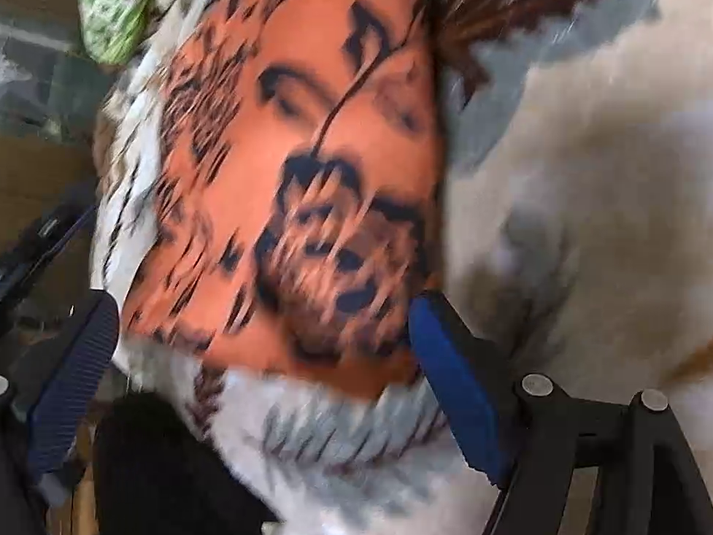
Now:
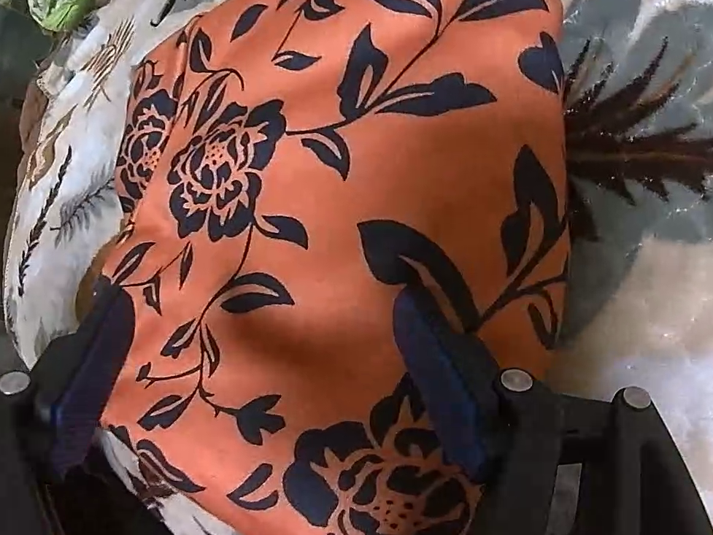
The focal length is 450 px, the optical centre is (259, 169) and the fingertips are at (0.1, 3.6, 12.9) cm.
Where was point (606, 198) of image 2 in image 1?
[497, 50]
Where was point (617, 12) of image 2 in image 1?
out of view
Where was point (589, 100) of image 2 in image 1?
out of view
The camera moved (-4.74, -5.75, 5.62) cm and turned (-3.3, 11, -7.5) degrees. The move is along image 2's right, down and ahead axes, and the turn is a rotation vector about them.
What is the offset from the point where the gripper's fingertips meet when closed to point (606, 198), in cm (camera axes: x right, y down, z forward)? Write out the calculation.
In image 1: (497, 50)
Lens distortion: too large to triangulate
Depth ≈ 12.0 cm
Right of the camera ≈ 11.9 cm
Down from the camera ≈ 1.0 cm
From the fingertips = (right, down, depth) - fingertips = (11.9, 1.0, 12.0) - (0.1, 3.6, 12.9) = (11.8, -2.6, -0.9) cm
If I closed now, would that point be between the fingertips? no
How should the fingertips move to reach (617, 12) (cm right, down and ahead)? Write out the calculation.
In image 1: out of view, so can't triangulate
Depth ≈ 12.8 cm
Right of the camera ≈ 14.3 cm
Down from the camera ≈ -6.3 cm
From the fingertips = (right, down, depth) - fingertips = (14.3, -6.3, 12.8) - (0.1, 3.6, 12.9) = (14.2, -9.9, -0.1) cm
If I closed now, would that point be between the fingertips? no
